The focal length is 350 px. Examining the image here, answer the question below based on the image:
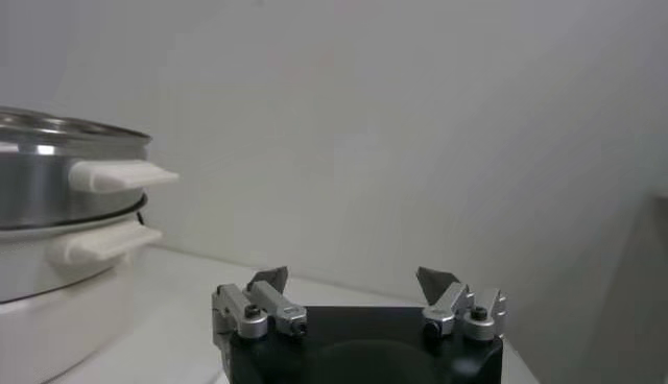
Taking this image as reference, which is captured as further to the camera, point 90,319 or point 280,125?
point 280,125

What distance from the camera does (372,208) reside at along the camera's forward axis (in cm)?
60.1

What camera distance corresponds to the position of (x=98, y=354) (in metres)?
0.338

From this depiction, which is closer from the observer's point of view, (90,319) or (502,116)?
(90,319)

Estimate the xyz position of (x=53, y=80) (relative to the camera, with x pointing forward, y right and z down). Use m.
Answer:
(0.643, -0.533, -0.216)

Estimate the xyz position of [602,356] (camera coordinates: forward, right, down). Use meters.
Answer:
(0.593, 0.458, 0.277)

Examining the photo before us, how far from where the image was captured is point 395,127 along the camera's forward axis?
578 millimetres

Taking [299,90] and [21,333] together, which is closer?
[21,333]

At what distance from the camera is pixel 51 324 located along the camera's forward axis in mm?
280

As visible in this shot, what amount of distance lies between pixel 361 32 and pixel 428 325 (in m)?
0.524

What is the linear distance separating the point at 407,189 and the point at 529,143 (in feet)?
0.682

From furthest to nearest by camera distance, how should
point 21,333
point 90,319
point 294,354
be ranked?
point 90,319, point 21,333, point 294,354

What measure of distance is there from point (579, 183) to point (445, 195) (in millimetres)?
214

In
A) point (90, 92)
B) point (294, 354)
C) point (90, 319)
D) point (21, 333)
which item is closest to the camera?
point (294, 354)

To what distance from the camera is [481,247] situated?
590 mm

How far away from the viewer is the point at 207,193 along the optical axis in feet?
2.069

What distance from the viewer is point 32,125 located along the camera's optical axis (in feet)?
1.412

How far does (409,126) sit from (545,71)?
0.224 metres

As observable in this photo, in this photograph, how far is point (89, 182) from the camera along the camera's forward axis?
0.264 meters

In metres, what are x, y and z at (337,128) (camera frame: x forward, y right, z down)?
(0.590, 0.000, -0.114)

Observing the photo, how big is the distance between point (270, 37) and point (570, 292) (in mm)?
672

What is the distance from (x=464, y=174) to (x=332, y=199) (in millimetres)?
227

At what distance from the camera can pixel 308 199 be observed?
61.2 cm
